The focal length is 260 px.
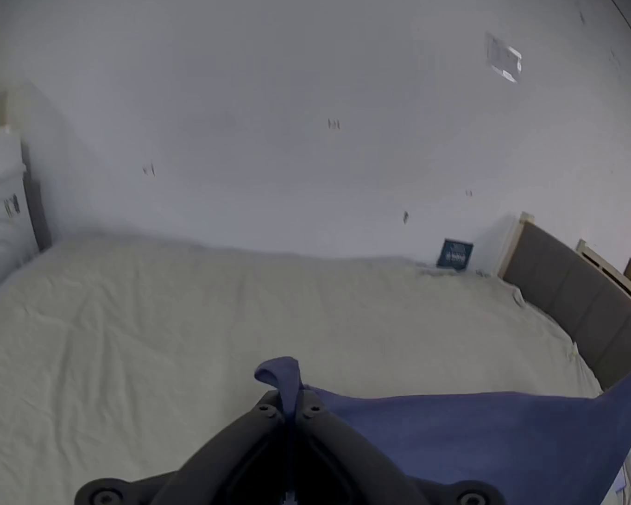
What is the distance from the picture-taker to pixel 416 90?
78.5 cm

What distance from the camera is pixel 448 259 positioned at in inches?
43.35

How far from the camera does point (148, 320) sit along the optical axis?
497mm

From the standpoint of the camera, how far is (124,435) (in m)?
0.26

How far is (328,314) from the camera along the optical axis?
64.8 centimetres

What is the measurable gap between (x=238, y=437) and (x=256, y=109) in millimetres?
892

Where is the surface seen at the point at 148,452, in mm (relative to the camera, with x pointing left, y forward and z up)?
(243, 255, -292)

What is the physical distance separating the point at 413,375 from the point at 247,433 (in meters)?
0.53

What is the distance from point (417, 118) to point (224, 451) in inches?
40.30

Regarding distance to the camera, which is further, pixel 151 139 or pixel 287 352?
pixel 151 139

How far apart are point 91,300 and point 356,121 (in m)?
0.96

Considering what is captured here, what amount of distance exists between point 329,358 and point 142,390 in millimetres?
371

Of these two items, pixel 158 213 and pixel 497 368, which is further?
pixel 158 213

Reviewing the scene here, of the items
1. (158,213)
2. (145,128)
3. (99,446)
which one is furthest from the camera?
(158,213)

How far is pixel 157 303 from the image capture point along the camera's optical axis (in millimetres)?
558

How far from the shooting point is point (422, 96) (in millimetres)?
796

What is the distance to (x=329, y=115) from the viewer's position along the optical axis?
2.638 feet

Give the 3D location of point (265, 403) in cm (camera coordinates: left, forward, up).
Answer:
(1.9, 9.1, -6.0)

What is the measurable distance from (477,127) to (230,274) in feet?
3.52

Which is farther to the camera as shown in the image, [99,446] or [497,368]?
[497,368]

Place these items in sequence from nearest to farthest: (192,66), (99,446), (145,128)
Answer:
(99,446)
(192,66)
(145,128)

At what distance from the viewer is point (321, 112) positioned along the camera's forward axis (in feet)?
2.62

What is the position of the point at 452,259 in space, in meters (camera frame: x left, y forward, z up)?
(-0.627, 1.102, -0.019)
